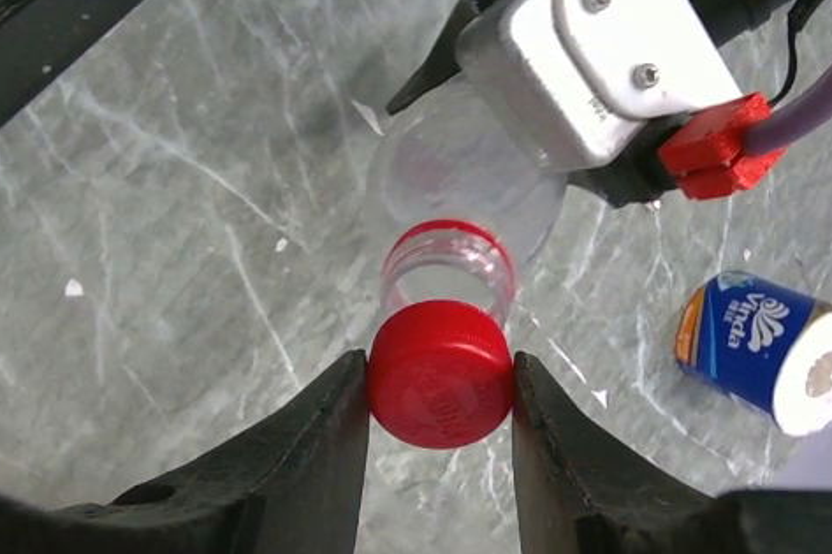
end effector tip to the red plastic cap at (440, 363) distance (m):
0.014
